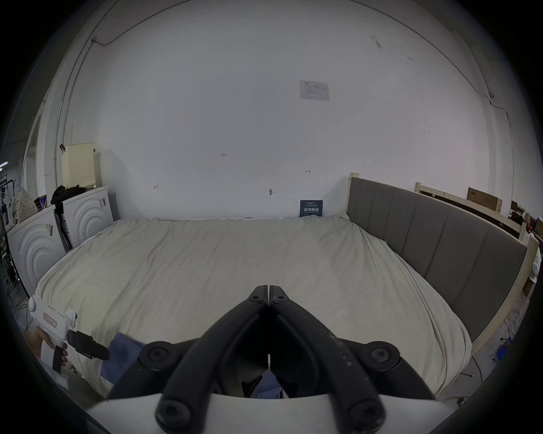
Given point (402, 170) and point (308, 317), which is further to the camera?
point (402, 170)

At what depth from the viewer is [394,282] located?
41.8cm

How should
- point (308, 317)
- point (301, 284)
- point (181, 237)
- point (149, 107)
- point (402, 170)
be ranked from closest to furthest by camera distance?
1. point (308, 317)
2. point (301, 284)
3. point (181, 237)
4. point (149, 107)
5. point (402, 170)

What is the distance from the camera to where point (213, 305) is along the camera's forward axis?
0.407m

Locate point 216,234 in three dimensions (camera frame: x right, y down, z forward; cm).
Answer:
(-31.5, 9.6, 87.4)

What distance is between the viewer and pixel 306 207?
3.995ft

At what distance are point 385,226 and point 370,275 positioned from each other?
309mm

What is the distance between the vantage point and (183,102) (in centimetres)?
91.6

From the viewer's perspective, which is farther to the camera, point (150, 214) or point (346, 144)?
point (150, 214)

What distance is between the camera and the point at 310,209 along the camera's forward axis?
4.008 ft

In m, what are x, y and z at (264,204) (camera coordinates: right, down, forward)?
(-0.052, -0.096, 1.205)

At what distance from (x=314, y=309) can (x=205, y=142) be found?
3.954ft

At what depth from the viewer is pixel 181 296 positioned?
1.370ft

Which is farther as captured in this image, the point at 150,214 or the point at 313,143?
the point at 150,214

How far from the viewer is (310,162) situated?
3.652 ft

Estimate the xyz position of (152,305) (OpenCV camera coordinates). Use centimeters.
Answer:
(-36.8, 27.3, 35.7)

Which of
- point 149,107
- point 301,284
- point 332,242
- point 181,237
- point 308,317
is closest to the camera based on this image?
point 308,317

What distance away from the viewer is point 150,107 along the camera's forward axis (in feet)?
2.935

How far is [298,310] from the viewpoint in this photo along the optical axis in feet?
0.248

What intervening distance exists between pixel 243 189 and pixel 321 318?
99.6cm

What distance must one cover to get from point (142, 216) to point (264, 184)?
3.922 ft

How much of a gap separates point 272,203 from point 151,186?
1069 mm

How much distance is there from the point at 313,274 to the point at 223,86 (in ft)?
4.358
